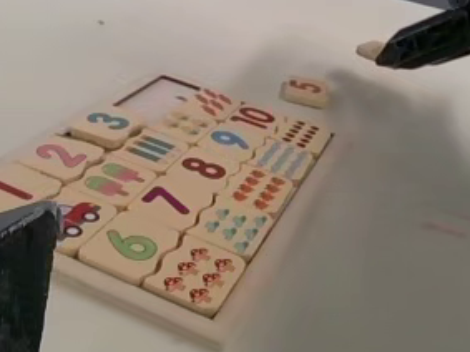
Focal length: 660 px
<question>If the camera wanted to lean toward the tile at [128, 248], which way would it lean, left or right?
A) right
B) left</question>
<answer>B) left</answer>
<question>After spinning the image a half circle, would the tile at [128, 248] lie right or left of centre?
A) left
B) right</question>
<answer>B) right</answer>
